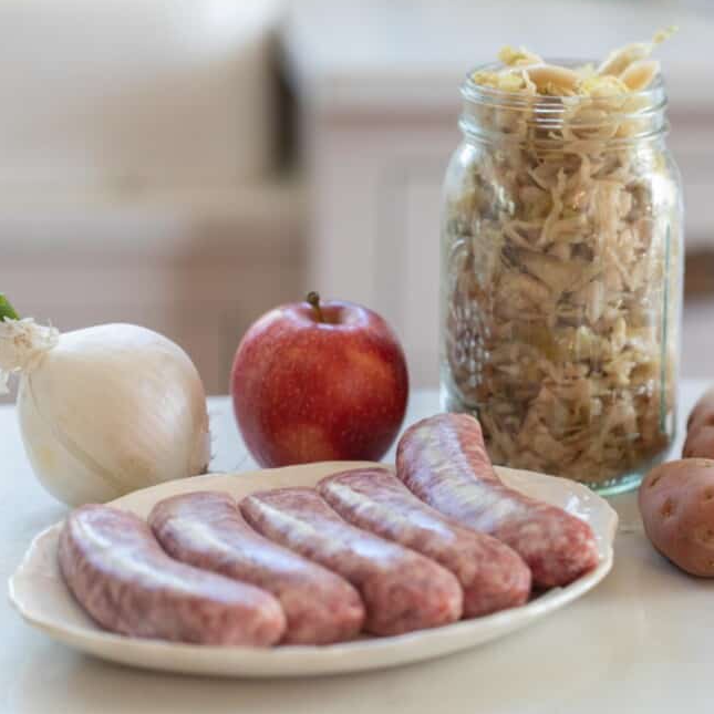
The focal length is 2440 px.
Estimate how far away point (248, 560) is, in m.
0.839
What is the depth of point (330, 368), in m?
1.000
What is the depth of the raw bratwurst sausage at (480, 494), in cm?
90.2
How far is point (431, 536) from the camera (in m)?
0.862
